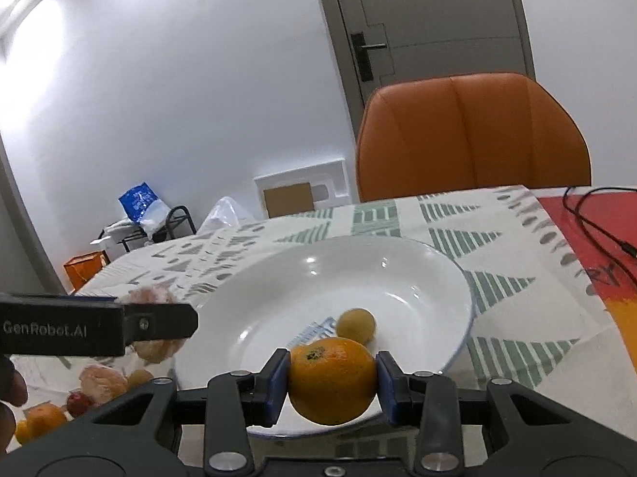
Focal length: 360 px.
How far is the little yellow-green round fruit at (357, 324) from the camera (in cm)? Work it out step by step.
Actual size ~ 2.7 cm
Edges: (338, 318), (376, 331)
Size in the image = sqrt((376 - 338)**2 + (331 - 318)**2) = 40 px
Distance = focal length * actual size / size in the image = 360 * 2.7 / 40 = 24.3 cm
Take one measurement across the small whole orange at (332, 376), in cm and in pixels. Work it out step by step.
Actual size ~ 3.0 cm
Edges: (332, 337), (332, 425)
Size in the image = 425 - 337 = 88 px
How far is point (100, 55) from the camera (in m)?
1.477
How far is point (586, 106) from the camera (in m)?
0.926
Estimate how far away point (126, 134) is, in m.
1.729
